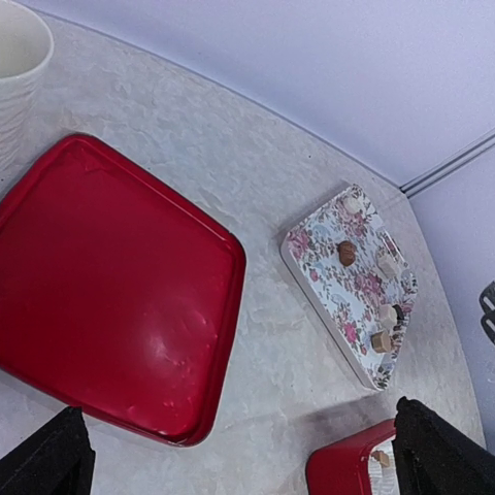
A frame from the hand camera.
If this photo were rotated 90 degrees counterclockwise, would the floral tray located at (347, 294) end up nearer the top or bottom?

top

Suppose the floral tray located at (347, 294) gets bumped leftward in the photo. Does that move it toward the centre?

yes

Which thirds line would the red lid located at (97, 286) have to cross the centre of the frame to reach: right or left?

right

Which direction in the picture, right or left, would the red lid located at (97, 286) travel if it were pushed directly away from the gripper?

left

